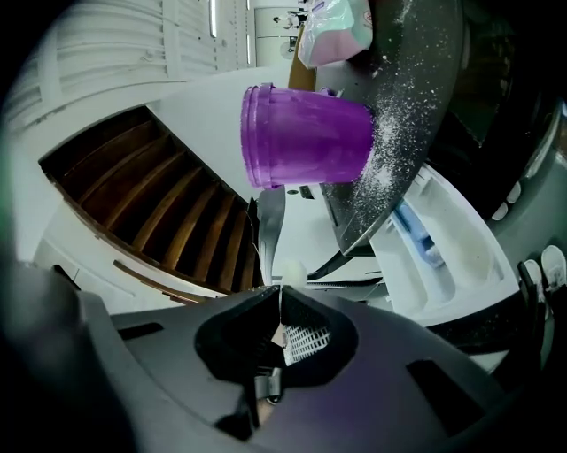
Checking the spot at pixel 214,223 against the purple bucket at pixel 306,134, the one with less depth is the purple bucket at pixel 306,134.
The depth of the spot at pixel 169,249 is 89.2 cm.
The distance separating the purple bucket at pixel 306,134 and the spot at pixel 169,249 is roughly 126.0 cm.
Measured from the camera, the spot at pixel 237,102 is 103.2 cm away.
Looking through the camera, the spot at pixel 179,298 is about 121.3 cm away.
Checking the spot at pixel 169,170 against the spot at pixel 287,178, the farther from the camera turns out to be the spot at pixel 169,170.
